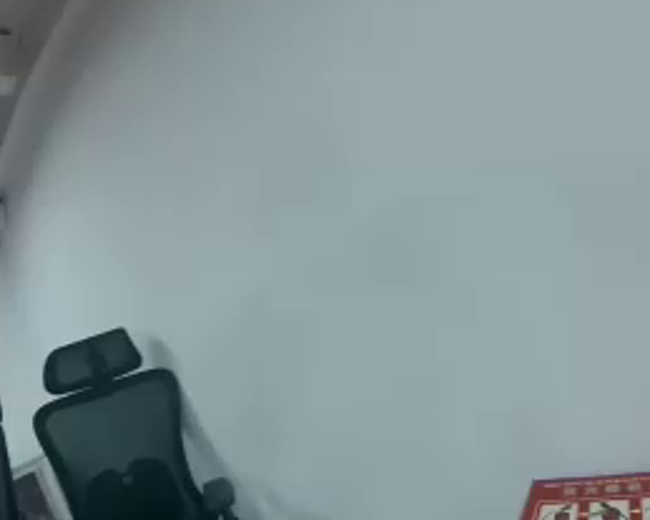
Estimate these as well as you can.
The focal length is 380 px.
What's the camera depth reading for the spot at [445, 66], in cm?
58.2cm
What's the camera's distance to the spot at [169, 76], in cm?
98.6cm
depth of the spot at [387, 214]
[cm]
65.9cm
